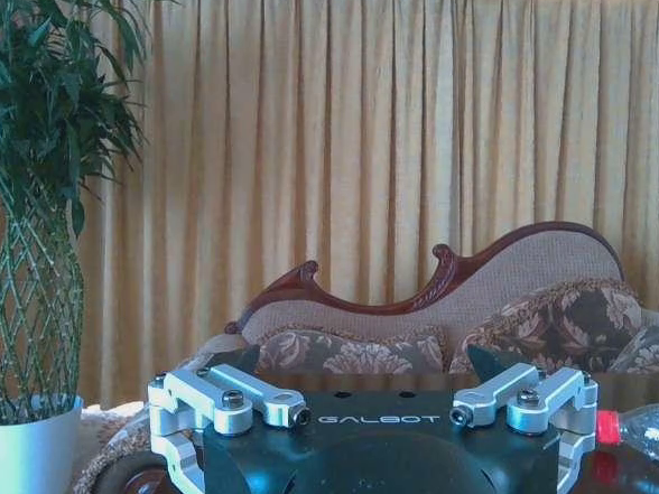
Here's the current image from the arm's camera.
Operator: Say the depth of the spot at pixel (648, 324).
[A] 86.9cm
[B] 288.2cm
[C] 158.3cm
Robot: C
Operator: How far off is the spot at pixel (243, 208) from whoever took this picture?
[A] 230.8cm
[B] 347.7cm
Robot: A
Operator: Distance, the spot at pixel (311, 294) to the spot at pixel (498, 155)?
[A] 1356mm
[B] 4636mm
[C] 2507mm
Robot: A
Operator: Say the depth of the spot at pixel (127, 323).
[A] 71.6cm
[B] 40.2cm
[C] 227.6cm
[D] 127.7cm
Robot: C
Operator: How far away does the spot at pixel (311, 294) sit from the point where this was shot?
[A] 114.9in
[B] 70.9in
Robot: B
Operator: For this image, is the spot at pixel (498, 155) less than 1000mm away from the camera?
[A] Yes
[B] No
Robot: B
